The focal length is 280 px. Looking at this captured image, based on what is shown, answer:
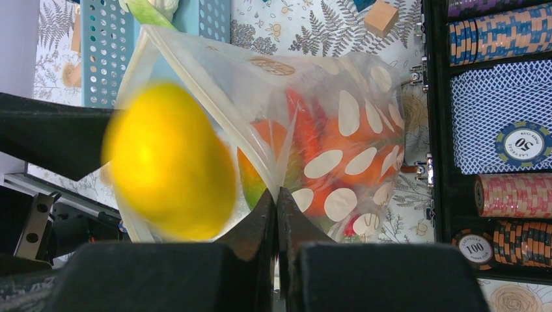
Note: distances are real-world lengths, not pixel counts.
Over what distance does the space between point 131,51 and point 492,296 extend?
1.939 feet

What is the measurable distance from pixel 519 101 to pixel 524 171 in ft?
0.207

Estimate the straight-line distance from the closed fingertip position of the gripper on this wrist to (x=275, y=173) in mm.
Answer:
24

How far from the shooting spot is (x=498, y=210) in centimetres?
24.4

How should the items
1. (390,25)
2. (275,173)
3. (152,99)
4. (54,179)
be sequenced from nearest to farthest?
(275,173) < (152,99) < (390,25) < (54,179)

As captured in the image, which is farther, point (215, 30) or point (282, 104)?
point (215, 30)

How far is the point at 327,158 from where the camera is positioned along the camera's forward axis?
175mm

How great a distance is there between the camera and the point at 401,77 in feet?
1.023

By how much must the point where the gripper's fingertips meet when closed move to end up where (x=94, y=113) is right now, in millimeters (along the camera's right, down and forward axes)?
(-101, -44, 5)

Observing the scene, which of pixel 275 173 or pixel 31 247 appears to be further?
pixel 31 247

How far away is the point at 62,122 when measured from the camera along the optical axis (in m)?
0.150

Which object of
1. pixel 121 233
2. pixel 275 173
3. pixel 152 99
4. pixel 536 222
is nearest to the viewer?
pixel 275 173

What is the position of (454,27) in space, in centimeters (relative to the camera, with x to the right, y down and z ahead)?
(16.0, -12.0, 25.3)

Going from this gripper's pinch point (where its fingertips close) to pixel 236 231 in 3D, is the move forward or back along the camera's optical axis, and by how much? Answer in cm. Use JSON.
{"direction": "back", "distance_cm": 6.0}

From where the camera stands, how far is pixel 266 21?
37.5 centimetres

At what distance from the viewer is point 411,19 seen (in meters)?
0.306

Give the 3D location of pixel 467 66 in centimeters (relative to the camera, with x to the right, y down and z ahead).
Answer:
(17.9, -8.8, 26.5)

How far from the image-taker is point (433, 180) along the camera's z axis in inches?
10.64

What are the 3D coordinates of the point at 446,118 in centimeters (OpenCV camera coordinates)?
(16.2, -3.9, 27.0)

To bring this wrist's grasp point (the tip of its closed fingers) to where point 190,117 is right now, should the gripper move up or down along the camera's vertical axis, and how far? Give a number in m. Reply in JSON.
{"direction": "up", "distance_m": 0.040}

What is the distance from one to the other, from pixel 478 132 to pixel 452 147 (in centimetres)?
2.6

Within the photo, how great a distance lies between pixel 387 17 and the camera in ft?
0.961

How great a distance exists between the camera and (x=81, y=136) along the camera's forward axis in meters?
0.159

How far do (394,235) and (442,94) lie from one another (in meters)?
0.161

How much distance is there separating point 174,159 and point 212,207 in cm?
3.5

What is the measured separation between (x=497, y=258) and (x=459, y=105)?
0.143 meters
